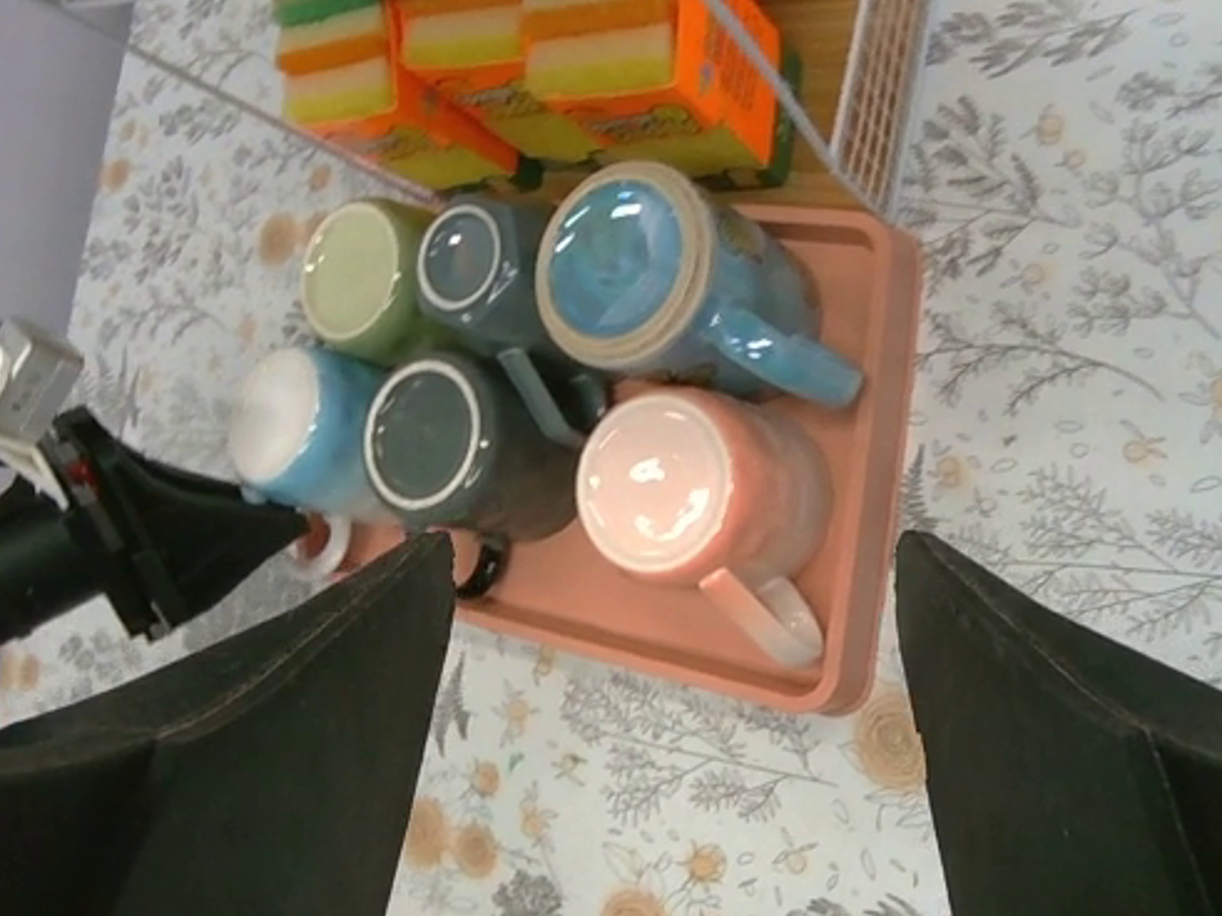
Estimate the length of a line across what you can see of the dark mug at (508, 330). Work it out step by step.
True span ≈ 11.0 cm
Endpoints: (464, 201), (543, 432)
Apparent span = √((543 − 464)² + (432 − 201)²) = 244 px
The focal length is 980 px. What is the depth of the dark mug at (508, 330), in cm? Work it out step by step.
Distance from the camera = focal length × true span ÷ apparent span = 980 × 11.0 ÷ 244 = 44.2 cm
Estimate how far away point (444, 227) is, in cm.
43.5
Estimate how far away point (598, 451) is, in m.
0.409
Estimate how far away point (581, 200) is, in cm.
39.6
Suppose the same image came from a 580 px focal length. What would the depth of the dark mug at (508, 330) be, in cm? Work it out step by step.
Distance from the camera = focal length × true span ÷ apparent span = 580 × 11.0 ÷ 244 = 26.1 cm
